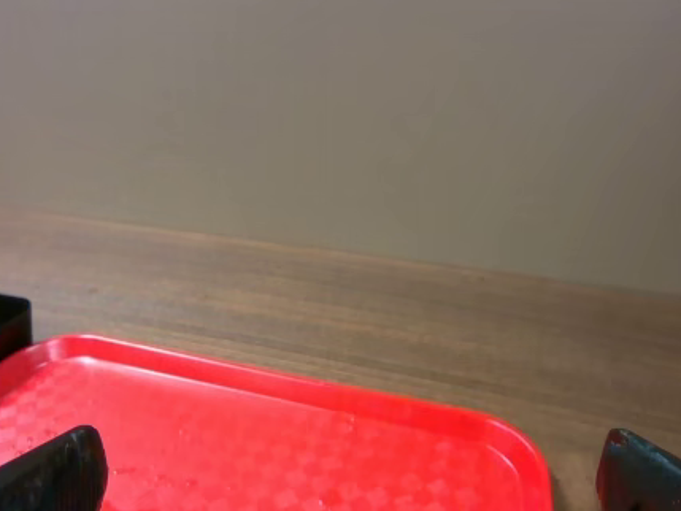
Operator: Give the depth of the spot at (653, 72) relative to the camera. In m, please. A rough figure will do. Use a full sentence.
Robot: The camera is separated from the spot at (653, 72) by 0.49 meters.
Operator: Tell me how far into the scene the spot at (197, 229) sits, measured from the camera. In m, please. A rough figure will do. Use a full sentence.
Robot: The range from the camera to the spot at (197, 229) is 0.71 meters.
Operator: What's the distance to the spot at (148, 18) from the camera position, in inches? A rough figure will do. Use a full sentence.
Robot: The spot at (148, 18) has a depth from the camera of 24 inches.
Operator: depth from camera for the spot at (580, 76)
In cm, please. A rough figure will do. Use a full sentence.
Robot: The camera is separated from the spot at (580, 76) by 51 centimeters.
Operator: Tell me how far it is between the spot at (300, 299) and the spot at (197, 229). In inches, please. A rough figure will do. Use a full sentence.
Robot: As the crow flies, the spot at (300, 299) to the spot at (197, 229) is 10 inches.
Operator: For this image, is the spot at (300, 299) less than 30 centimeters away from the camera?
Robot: no
